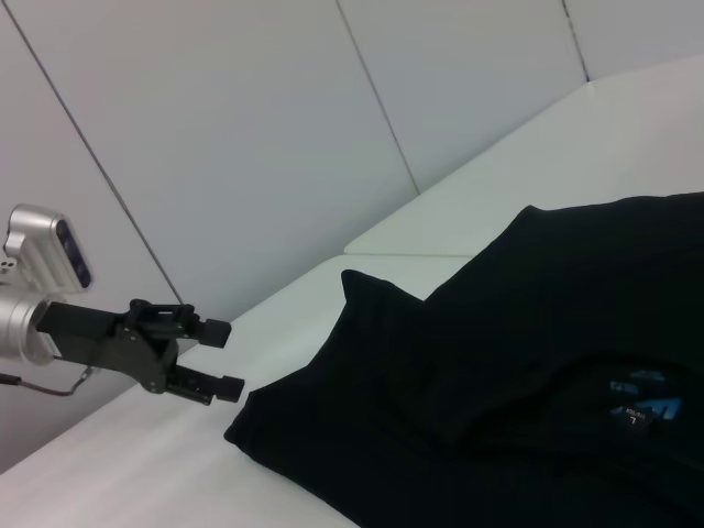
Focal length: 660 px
- Depth estimate for the point at (487, 381), please.
- That's 46.0 cm.
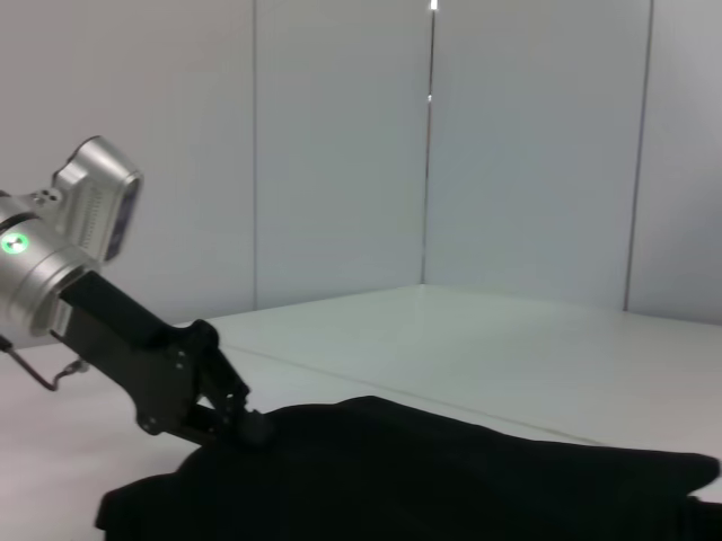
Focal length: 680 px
- Depth estimate for the point at (95, 50), please.
- That's 87.4 cm.
